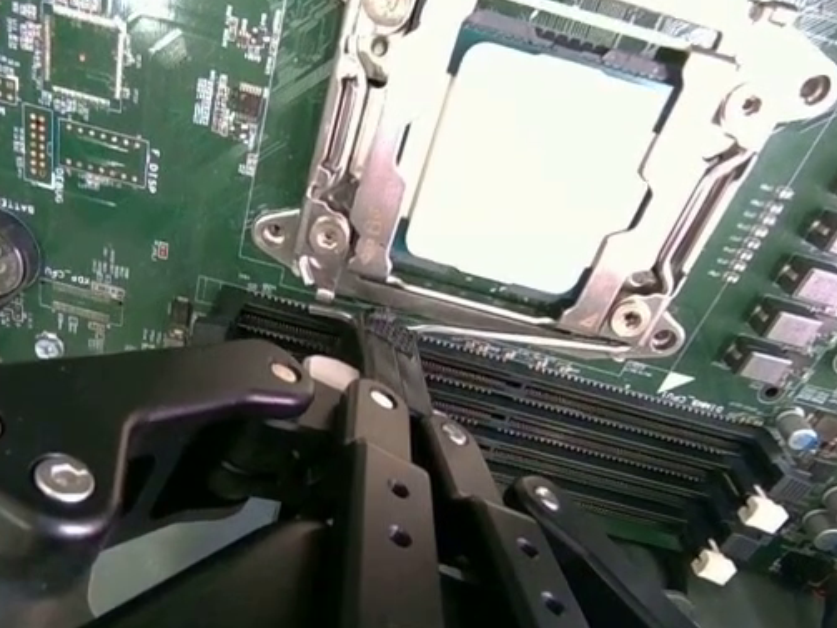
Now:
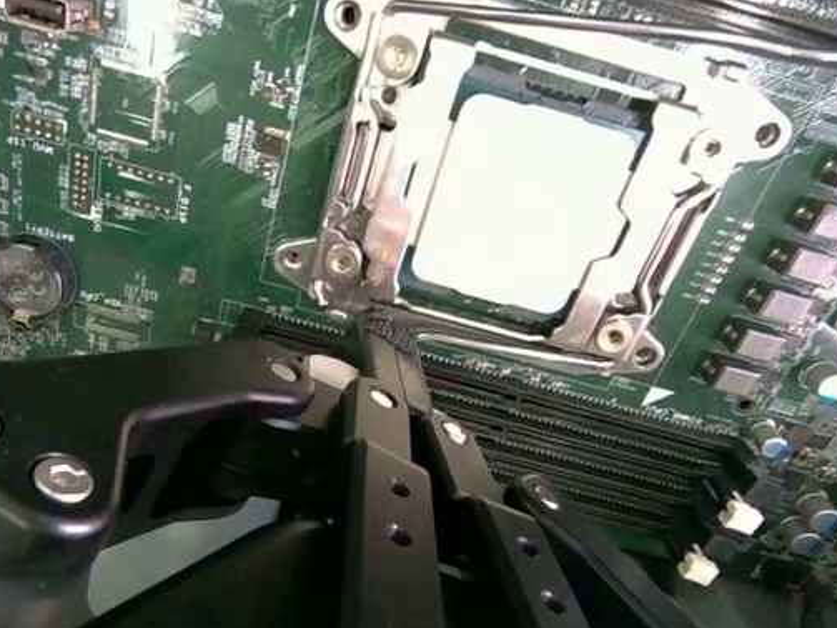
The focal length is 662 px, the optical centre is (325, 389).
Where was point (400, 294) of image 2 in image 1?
[393, 271]
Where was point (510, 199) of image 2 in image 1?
[516, 165]
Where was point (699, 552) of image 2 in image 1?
[716, 549]
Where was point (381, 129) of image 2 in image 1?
[371, 85]
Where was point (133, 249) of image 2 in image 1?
[100, 221]
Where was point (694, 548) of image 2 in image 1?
[710, 545]
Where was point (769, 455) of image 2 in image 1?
[796, 447]
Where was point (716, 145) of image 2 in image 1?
[755, 102]
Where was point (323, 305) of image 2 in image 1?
[309, 284]
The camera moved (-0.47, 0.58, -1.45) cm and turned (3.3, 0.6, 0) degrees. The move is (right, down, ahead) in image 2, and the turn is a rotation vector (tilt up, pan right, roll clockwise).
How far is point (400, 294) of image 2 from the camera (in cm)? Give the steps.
Same point in image 1: (393, 271)
Lens distortion: small
Without the rotation = (393, 271) rotated by (-3.3, -0.6, 0) degrees = (385, 310)
Shift in y = 310 - 294 = 16 px
Pixels from centre = 310 - 389 = -79 px
Depth = (focal length * move down - pixels from centre * move ahead) / shift = (662 * 0.58 - (-79) * (-1.45)) / 16 = (383.96 - 114.55) / 16 = 269.41 / 16 = 16.8 cm
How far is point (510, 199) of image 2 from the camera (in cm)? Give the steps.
Same point in image 1: (516, 165)
Lens distortion: small
Without the rotation = (516, 165) rotated by (-3.3, -0.6, 0) degrees = (505, 207)
Shift in y = 207 - 199 = 8 px, too small to triangulate
Depth by eye ≈ 14.6 cm
